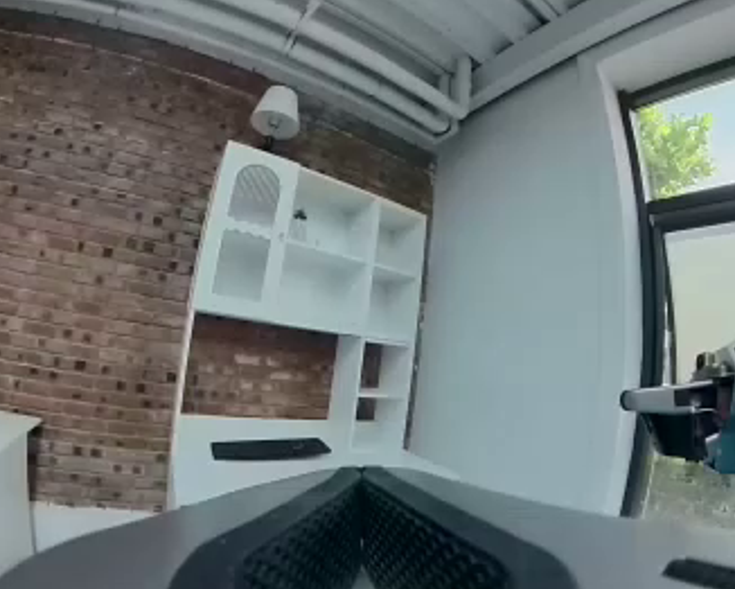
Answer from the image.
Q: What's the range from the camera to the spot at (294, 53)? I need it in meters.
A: 1.42 m
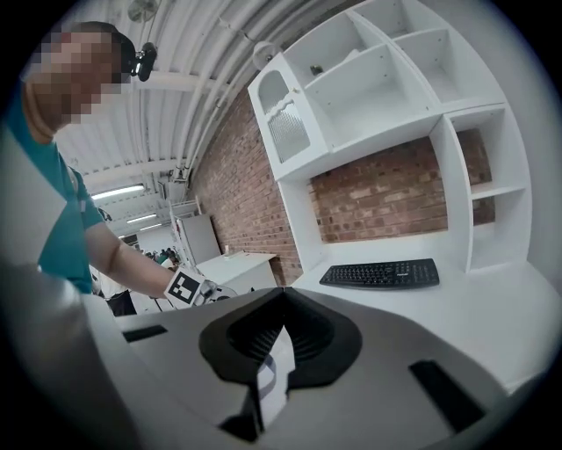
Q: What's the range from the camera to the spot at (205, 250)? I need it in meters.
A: 2.18 m
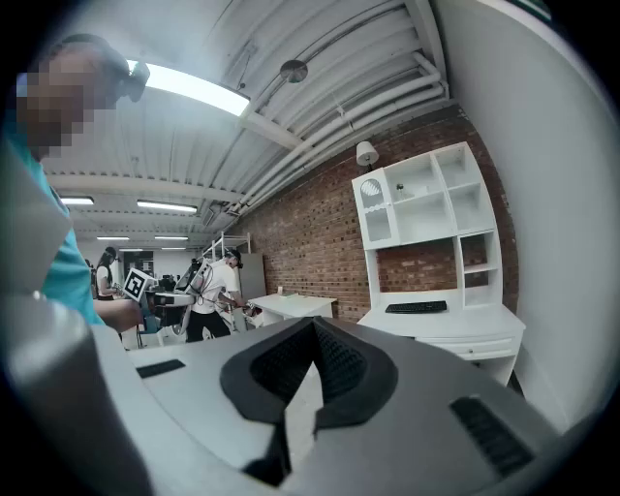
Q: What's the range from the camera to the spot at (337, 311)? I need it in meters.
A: 1.74 m
